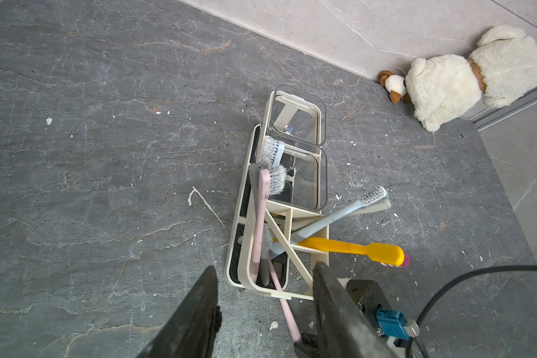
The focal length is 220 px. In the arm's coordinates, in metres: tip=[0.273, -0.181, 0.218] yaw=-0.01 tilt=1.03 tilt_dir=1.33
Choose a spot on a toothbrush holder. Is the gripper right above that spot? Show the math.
Toothbrush holder: at (235, 239)
Spot straight below the gripper: (207, 286)
Error right in the image ≈ 0.027 m
Error up in the image ≈ 0.050 m
Image right, in the arm's axes = (cos(yaw), sin(yaw)) = (cos(-0.01), sin(-0.01)) = (1.000, -0.010)
Image up, in the arm's axes = (-sin(yaw), cos(yaw)) = (0.010, 1.000)
Move = error right · image right + error up · image up = 0.027 · (1.000, -0.010) + 0.050 · (0.010, 1.000) = (0.028, 0.050) m
New position = tip + move = (0.273, -0.181) + (0.028, 0.050) = (0.301, -0.131) m
Distance to move = √(0.028² + 0.050²) = 0.057 m
Lined up (within 0.02 m)? 0.057 ≥ 0.02, so no
